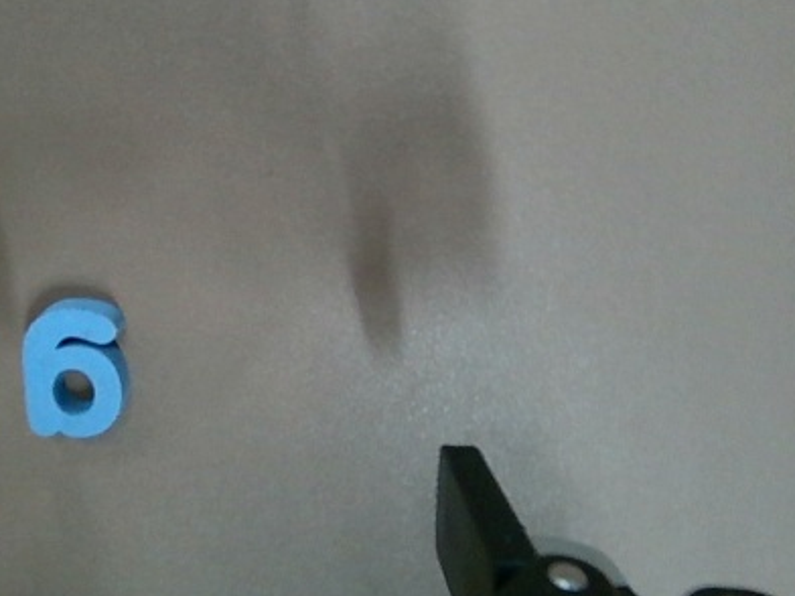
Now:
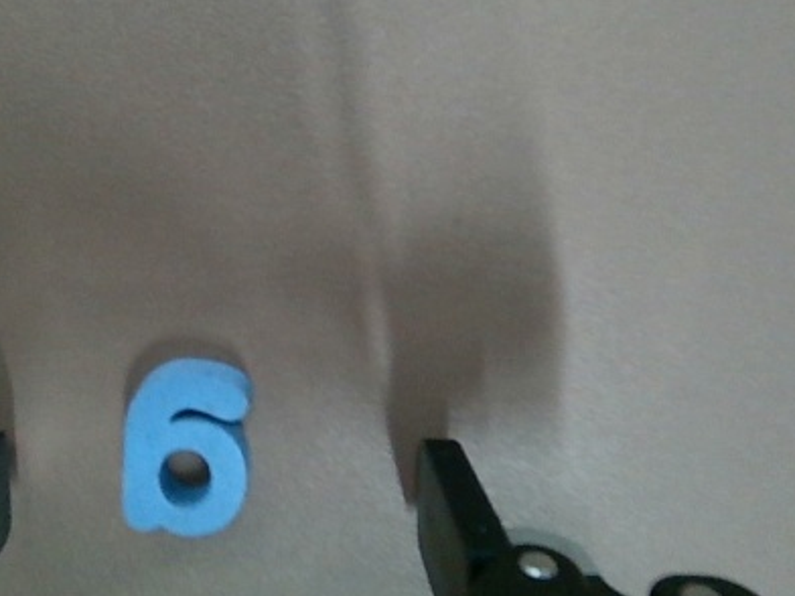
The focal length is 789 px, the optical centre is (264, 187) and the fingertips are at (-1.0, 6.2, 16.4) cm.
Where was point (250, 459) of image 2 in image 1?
[126, 371]
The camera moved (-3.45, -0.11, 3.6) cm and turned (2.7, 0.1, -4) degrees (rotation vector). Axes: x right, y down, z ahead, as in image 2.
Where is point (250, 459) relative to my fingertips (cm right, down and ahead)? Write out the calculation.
In image 1: (126, 371)
Lens distortion: small
Without the rotation = (126, 371) rotated by (-2.7, -0.1, 4) degrees = (109, 400)
Disparity in x = 109 - 250 = -141 px
Pixels from centre = 109 - 264 = -155 px
Depth = (focal length × move right - pixels from centre × move ahead) / disparity = (789 × (-3.45) - (-155) × 3.6) / (-141) = (-2722.05 - (-558)) / (-141) = -2164.05 / (-141) = 15.3 cm
Right of the camera = (x - centre x) × depth / focal length = (250 - 264) × 15.3 / 789 = -0.3 cm
Down from the camera = (y - centre y) × depth / focal length = (459 - 187) × 15.3 / 789 = 5.3 cm
Offset = (right, down, depth) - fingertips = (-0.3, 5.3, 15.3) - (-1.0, 6.2, 16.4) = (0.7, -0.9, -1.1) cm
Between the fingers? yes
